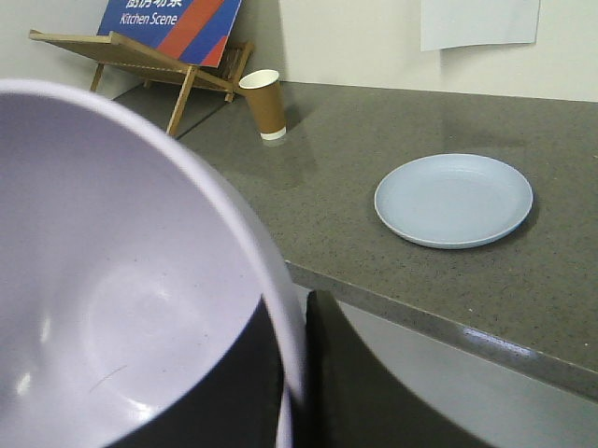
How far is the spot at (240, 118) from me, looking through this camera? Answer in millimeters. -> 1161
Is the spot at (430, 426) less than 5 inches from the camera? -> yep
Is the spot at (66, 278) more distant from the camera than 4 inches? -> yep
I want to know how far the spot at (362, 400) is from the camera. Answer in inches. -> 2.7
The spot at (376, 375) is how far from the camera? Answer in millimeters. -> 78
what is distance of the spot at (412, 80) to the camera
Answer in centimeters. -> 107.5
